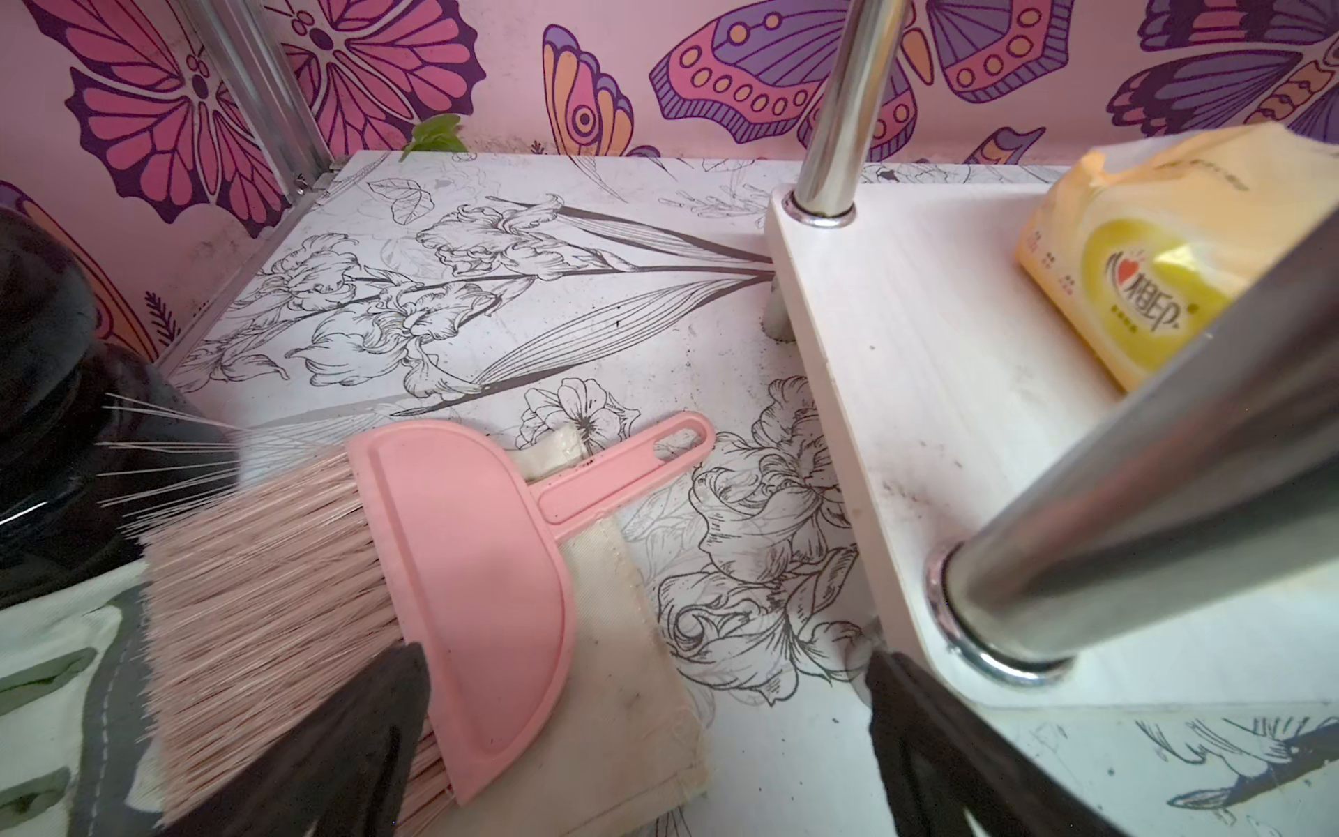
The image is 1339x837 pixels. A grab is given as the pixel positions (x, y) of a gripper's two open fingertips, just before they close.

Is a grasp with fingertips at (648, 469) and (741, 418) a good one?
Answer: No

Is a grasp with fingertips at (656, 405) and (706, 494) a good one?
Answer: Yes

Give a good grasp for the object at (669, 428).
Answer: [[653, 405], [704, 496]]

